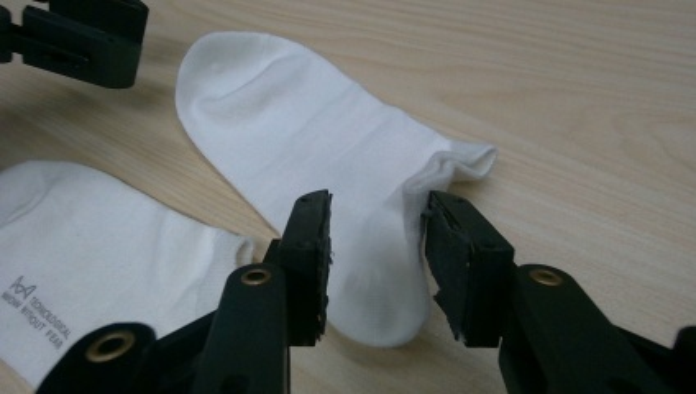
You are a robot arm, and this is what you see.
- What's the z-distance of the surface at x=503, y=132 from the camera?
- 15.9 centimeters.
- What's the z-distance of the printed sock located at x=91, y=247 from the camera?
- 15.9 centimeters.
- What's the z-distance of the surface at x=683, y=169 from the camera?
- 13.9 centimeters.
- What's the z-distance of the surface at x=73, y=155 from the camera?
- 19.2 centimeters.
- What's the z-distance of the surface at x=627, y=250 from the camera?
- 12.7 centimeters.
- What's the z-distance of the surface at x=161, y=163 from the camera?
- 17.9 centimeters.
